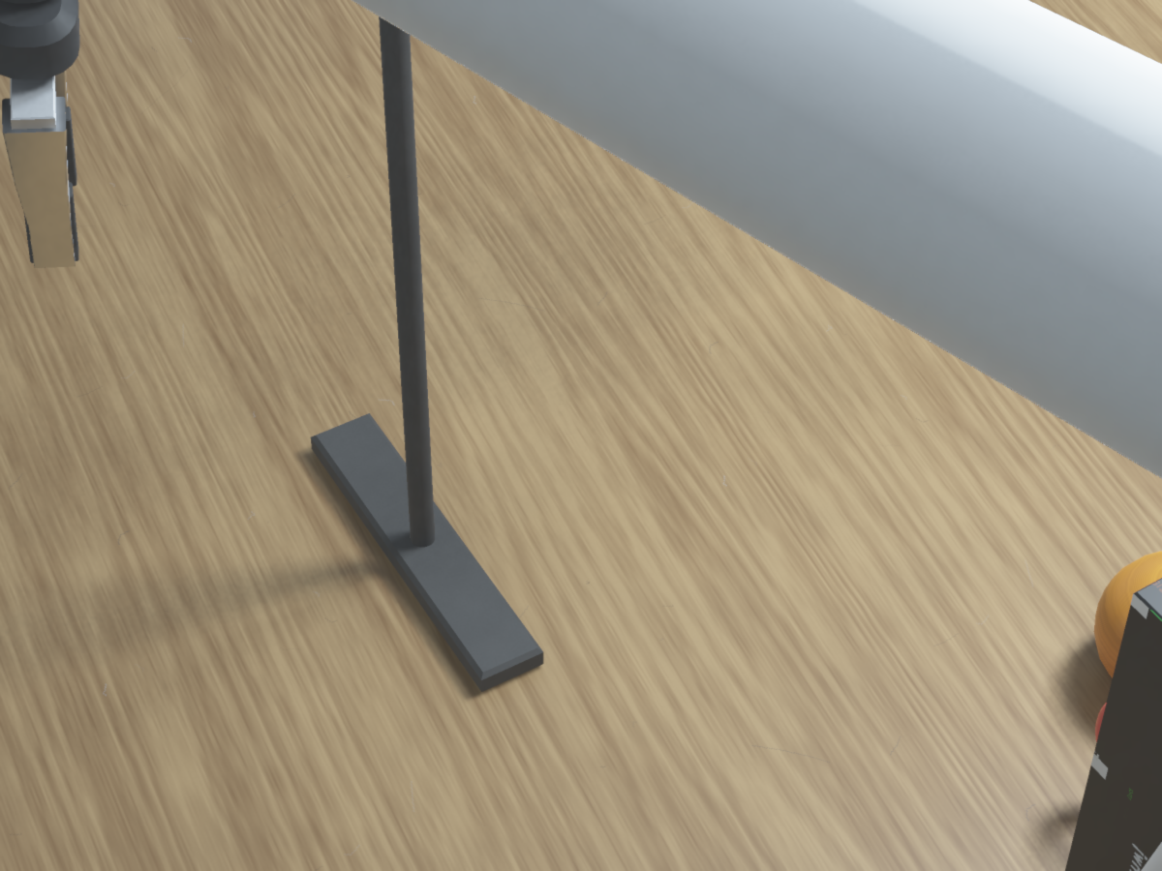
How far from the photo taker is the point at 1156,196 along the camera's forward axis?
510 mm

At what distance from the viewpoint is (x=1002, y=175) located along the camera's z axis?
1.730ft

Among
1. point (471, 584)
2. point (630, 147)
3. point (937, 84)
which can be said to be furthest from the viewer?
point (471, 584)

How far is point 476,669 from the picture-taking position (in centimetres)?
112.4

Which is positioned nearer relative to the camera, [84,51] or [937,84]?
[937,84]

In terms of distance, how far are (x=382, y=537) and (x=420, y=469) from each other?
5.6cm

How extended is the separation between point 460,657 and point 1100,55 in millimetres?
637

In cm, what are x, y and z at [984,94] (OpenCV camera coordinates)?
(8.1, -6.8, 53.7)

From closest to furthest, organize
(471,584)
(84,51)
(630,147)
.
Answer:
(630,147) → (471,584) → (84,51)

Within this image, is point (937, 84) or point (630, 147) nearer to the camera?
point (937, 84)

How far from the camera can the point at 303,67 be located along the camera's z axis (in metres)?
1.408

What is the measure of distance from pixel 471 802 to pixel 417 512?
0.133 metres

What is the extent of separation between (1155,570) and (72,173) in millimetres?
463

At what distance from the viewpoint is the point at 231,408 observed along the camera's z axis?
1240 mm

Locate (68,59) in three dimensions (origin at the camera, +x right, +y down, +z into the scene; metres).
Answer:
(-0.174, -0.128, 0.913)

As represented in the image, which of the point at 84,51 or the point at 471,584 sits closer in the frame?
the point at 471,584

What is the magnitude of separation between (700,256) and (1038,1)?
277 mm

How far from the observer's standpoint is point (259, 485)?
1208 millimetres

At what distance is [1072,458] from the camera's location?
1.222 metres

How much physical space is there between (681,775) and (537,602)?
0.358 feet

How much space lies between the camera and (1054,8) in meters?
1.447

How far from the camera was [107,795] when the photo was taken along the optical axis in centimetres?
109.2

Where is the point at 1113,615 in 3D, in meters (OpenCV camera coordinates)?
(0.218, 0.074, 1.101)
